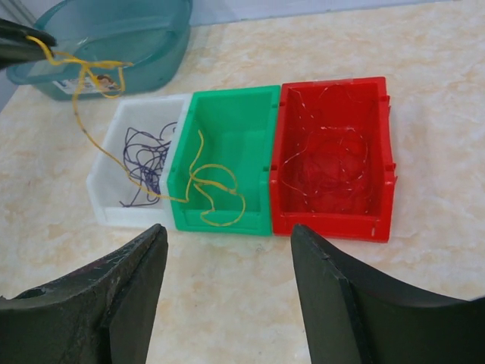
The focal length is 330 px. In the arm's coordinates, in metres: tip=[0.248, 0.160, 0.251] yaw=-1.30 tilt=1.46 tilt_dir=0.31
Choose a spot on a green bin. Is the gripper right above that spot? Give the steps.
Green bin: pixel (234, 95)
Where the gripper would land: (299, 324)
Gap right in the image ≈ -0.046 m
Gap up in the image ≈ 0.264 m
Image right, in the arm's axes = (cos(yaw), sin(yaw)) = (cos(-1.30), sin(-1.30)) = (0.267, -0.964)
Image up, in the arm's axes = (-sin(yaw), cos(yaw)) = (0.964, 0.267)
Move = gap right × image right + gap up × image up = -0.046 × (0.267, -0.964) + 0.264 × (0.964, 0.267) = (0.242, 0.115) m
New position = tip + move = (0.248, 0.160) + (0.242, 0.115) = (0.490, 0.275) m
Distance to move = √(0.242² + 0.115²) = 0.268 m
Lined up (within 0.02 m)? 0.268 ≥ 0.02, so no
